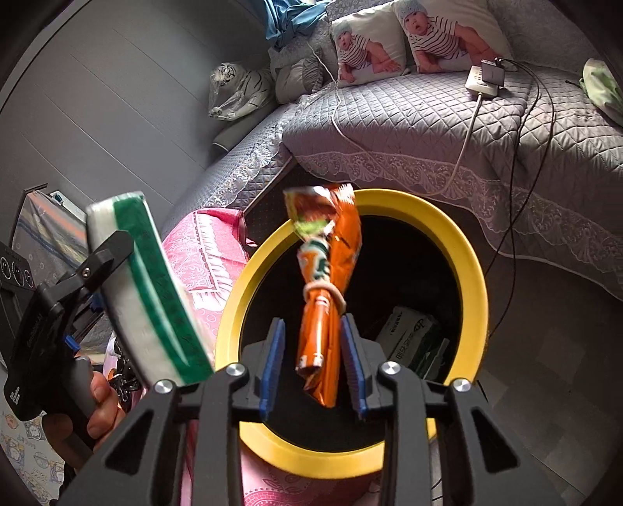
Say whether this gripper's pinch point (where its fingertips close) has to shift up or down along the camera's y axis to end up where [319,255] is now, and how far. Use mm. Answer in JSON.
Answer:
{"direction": "up", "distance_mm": 42}

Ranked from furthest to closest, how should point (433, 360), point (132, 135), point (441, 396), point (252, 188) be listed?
point (132, 135) → point (252, 188) → point (433, 360) → point (441, 396)

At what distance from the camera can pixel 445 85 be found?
0.442m

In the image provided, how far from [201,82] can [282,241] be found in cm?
203.4

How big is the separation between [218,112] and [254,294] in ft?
5.617

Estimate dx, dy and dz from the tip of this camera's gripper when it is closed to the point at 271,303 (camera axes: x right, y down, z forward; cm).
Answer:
(-5.1, 1.2, 16.9)

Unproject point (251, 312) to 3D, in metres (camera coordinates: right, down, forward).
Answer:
(-0.073, 0.057, 0.283)

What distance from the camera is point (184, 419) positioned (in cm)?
6.3

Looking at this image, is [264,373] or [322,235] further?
[322,235]

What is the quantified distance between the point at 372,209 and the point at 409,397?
0.198 m

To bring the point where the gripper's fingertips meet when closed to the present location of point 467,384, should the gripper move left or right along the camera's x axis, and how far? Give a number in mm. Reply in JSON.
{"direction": "right", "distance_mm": 55}

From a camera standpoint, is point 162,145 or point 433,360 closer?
point 433,360

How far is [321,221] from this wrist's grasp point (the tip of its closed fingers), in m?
0.072

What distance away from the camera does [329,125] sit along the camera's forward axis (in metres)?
0.682

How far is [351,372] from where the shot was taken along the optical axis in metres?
0.086

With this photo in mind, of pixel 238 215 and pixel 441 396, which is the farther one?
pixel 238 215

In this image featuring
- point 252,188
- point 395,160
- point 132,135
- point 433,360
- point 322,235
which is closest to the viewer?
point 322,235

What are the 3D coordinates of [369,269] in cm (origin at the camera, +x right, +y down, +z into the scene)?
(7.7, 0.5, 31.2)

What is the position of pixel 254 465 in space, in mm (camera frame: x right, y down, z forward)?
(-54, 191, 164)

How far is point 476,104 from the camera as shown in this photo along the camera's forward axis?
1.078 feet

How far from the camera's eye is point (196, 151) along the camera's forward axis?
1654mm

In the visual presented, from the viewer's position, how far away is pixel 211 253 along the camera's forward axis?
491 millimetres

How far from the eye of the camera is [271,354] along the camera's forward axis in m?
0.093

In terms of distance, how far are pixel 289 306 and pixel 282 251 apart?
0.073 metres

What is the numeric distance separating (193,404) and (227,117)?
1.876 metres

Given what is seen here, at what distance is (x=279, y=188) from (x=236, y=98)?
987 millimetres

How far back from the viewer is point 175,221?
134.3 cm
